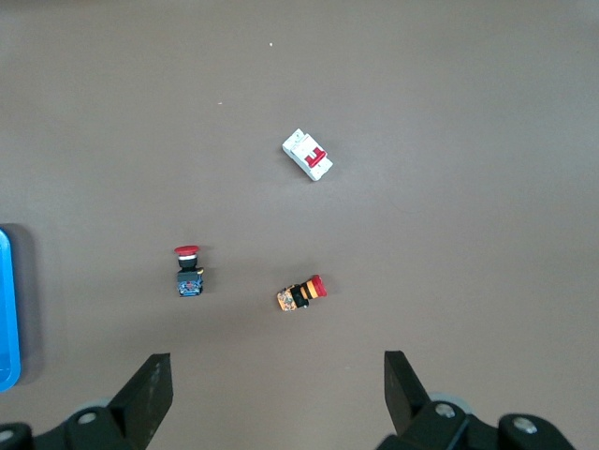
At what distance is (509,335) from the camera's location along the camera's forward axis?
0.637 meters

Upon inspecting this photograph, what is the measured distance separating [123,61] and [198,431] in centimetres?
62.6

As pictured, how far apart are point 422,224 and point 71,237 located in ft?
1.913

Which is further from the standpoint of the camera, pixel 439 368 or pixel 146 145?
pixel 439 368

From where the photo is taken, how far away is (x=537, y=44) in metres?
0.616

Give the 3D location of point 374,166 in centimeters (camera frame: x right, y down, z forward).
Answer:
(12.3, -10.1, 61.0)

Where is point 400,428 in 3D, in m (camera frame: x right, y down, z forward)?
(0.034, 0.069, 0.123)

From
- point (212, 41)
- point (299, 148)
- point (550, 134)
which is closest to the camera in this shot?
point (299, 148)

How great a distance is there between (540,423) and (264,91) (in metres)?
0.582

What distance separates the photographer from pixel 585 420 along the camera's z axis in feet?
2.141

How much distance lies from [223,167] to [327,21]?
29.6 centimetres

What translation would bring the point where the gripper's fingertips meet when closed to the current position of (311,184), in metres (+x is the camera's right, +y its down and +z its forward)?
(0.027, -0.130, 0.441)

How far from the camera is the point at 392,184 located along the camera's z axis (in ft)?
2.012

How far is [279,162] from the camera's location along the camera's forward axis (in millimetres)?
600

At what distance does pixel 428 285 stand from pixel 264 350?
302 mm

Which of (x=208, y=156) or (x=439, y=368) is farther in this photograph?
(x=439, y=368)

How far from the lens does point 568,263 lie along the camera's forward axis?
0.637m

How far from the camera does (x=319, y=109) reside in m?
0.600

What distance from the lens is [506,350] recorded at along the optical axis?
25.12 inches

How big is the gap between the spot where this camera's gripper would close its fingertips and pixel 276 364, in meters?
0.484

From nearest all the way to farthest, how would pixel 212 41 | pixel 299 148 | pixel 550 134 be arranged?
1. pixel 299 148
2. pixel 212 41
3. pixel 550 134

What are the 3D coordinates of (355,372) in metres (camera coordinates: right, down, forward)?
(0.092, 0.252, 0.624)

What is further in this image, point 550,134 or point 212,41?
point 550,134

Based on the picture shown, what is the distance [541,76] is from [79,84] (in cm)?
77.3

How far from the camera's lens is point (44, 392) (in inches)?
23.38

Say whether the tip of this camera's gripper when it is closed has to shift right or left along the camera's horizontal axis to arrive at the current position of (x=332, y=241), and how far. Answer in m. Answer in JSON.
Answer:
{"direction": "right", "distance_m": 0.063}

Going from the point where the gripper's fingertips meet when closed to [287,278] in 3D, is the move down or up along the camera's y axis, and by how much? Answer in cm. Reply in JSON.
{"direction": "down", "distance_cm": 2.8}
